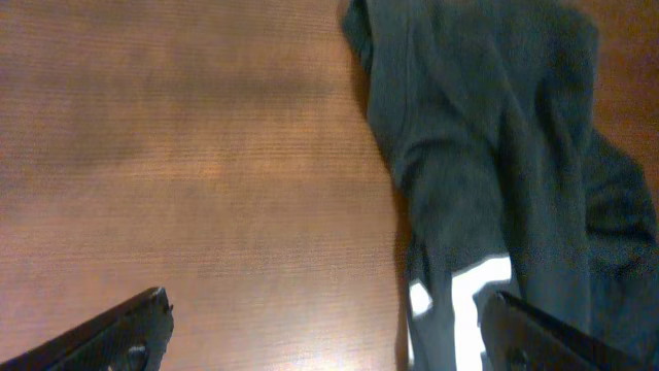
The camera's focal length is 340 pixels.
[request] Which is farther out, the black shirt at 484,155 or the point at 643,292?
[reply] the point at 643,292
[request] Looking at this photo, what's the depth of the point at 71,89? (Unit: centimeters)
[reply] ~14.6 centimeters
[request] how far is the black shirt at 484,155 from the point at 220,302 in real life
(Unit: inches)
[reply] ~6.8 inches
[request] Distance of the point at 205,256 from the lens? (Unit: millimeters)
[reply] ~161 millimeters
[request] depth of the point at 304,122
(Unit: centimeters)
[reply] ~17.9 centimeters
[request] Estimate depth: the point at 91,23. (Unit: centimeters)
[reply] ~14.9 centimeters
